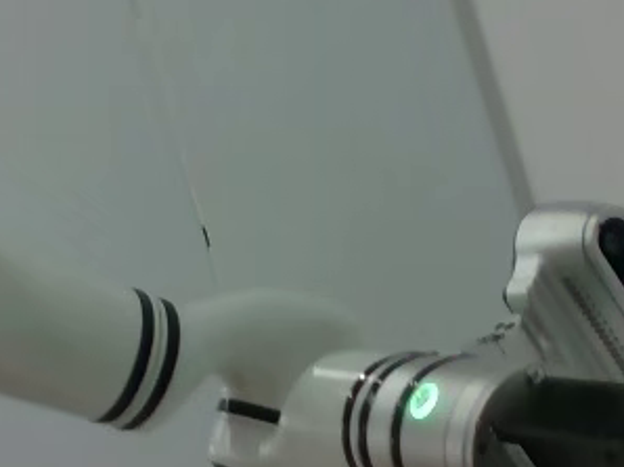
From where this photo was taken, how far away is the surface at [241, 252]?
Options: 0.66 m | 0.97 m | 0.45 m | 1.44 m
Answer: 1.44 m
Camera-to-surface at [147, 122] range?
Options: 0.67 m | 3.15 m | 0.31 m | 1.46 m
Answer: 1.46 m
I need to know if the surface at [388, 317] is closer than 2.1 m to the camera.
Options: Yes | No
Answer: Yes
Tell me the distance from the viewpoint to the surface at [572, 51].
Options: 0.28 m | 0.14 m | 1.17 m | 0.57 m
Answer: 1.17 m
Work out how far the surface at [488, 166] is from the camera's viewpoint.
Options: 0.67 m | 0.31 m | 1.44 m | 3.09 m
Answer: 1.44 m
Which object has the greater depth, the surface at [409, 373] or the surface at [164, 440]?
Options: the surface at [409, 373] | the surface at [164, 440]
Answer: the surface at [164, 440]
